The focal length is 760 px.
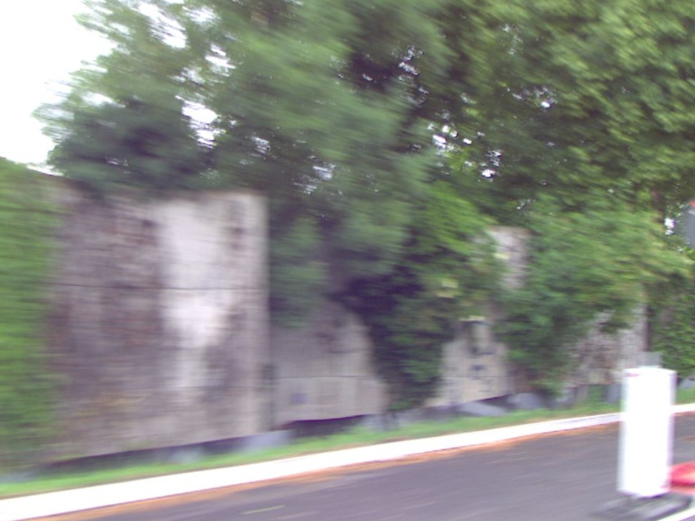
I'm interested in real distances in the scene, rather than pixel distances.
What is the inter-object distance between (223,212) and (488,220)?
7.43 metres

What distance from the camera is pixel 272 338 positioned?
1463cm

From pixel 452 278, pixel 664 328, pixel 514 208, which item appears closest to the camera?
pixel 452 278

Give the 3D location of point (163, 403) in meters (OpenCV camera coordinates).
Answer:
(-2.86, 2.14, 11.43)

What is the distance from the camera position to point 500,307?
16104 mm

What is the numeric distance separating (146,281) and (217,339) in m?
1.40

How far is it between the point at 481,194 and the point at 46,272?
11.5 metres

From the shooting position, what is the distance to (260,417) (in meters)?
11.6

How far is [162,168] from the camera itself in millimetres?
11475

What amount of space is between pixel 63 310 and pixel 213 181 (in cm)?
375

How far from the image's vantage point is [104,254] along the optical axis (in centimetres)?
1104

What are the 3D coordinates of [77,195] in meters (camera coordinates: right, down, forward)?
(-3.96, -0.93, 10.83)

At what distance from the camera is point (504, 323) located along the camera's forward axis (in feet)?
52.7

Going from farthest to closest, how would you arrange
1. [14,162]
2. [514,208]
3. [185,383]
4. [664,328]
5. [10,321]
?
[664,328] > [514,208] > [185,383] > [14,162] > [10,321]

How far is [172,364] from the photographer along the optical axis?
11.6 meters

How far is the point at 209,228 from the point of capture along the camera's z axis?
1191 cm

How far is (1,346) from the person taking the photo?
8336 millimetres

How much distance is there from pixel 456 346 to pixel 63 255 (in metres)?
8.35

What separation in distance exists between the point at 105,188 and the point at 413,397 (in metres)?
7.60

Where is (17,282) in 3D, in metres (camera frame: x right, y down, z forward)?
(-4.28, 0.26, 9.39)

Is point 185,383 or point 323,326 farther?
point 323,326

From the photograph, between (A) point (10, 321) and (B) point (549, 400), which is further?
(B) point (549, 400)

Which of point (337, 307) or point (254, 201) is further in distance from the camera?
point (337, 307)
